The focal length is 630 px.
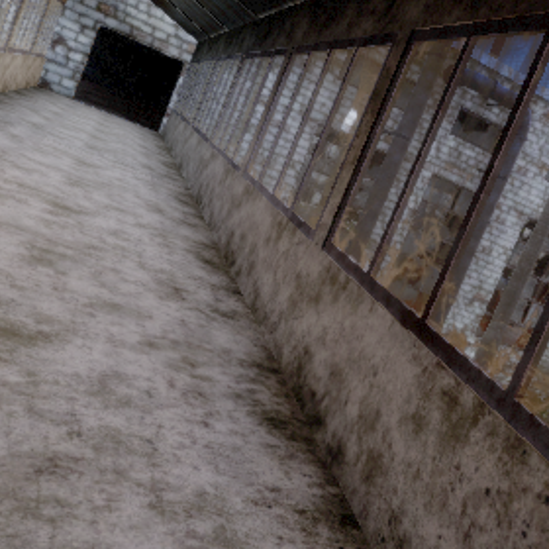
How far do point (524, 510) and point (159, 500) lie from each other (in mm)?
1306

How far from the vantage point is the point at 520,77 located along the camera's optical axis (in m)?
20.7

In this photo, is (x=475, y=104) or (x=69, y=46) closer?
(x=69, y=46)

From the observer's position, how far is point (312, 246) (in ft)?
14.2

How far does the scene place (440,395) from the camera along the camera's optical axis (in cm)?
244

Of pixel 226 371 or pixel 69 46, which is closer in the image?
pixel 226 371

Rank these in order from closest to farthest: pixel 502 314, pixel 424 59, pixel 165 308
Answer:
pixel 165 308 → pixel 502 314 → pixel 424 59

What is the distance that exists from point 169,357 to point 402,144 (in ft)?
56.1

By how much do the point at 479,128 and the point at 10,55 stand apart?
27.6m

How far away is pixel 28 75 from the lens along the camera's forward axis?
16029 mm

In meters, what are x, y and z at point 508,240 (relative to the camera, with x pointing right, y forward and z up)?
(8.99, 22.79, 1.33)

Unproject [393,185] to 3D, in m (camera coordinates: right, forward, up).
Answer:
(4.17, 21.18, 3.12)

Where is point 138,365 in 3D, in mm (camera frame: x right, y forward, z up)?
(-678, 3481, -464)

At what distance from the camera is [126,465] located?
2.59 meters

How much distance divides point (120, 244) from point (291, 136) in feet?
49.3

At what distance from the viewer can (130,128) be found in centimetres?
1710

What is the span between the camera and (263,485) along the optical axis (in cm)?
277

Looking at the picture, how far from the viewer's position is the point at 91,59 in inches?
1384

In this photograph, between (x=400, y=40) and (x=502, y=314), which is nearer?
(x=400, y=40)

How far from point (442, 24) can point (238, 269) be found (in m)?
3.16

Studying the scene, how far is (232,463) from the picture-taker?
2.86 meters

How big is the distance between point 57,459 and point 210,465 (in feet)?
1.99

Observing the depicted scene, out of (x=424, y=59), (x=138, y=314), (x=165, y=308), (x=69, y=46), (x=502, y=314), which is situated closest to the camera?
(x=138, y=314)
